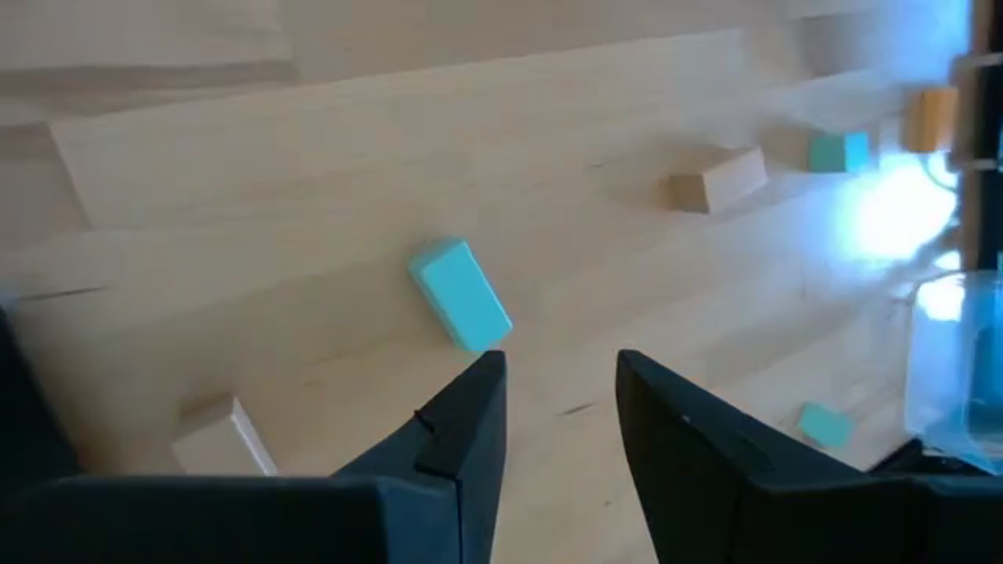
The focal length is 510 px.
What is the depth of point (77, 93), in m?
0.21
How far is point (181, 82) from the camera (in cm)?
22.9
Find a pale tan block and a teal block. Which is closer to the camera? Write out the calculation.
Pale tan block: at (217, 447), depth ≈ 24.5 cm
Teal block: at (447, 273), depth ≈ 27.6 cm
Compare the depths: 24.5 < 27.6
Closer to the camera: pale tan block
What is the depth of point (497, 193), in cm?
30.8
